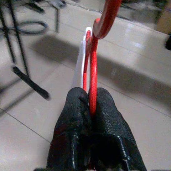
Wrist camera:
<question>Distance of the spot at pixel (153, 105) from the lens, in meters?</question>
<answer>1.056 m</answer>
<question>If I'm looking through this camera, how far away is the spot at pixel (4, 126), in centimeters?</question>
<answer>79.6 cm</answer>
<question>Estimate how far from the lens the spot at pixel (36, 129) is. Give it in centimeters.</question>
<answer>81.8 cm</answer>
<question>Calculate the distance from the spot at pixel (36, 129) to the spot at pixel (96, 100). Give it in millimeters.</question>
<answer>836 mm</answer>
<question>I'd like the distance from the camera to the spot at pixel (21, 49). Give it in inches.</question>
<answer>33.9 in</answer>
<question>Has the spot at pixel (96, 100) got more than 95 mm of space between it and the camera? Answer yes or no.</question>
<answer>No</answer>
